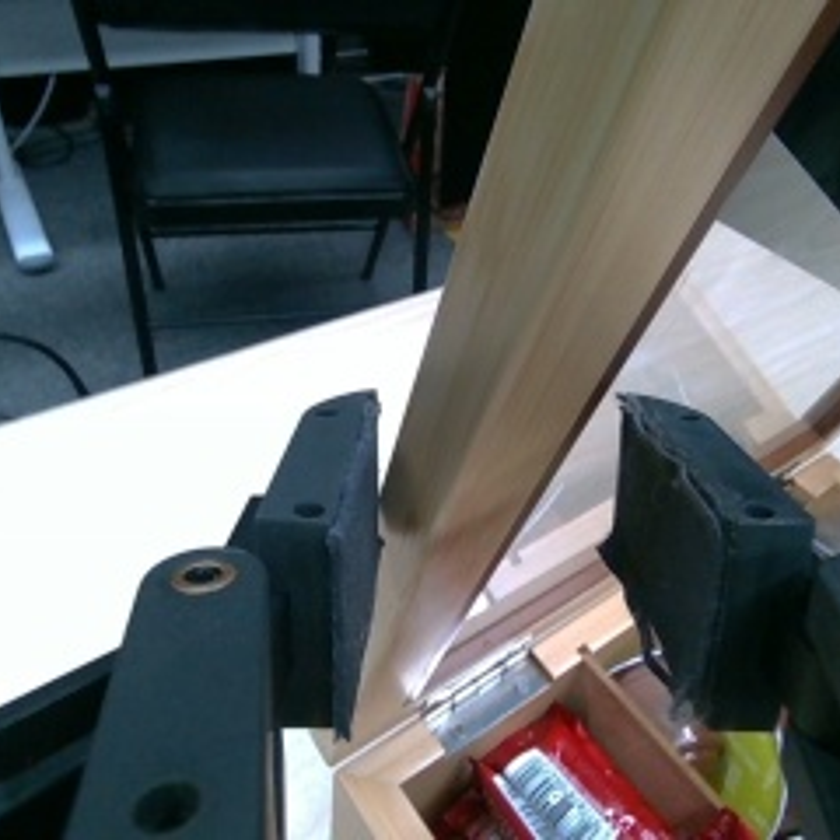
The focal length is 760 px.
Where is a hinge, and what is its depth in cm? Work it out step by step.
Pixel: (477, 701)
Edges: (435, 730), (534, 658)
Apparent size = √((534 - 435)² + (730 - 658)²) = 122 px
Actual size ≈ 3.6 cm
Distance from the camera = focal length × actual size / apparent size = 760 × 3.6 / 122 = 22.4 cm
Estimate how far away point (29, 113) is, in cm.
184.7
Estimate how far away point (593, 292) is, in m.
0.077
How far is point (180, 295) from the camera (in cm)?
151.4
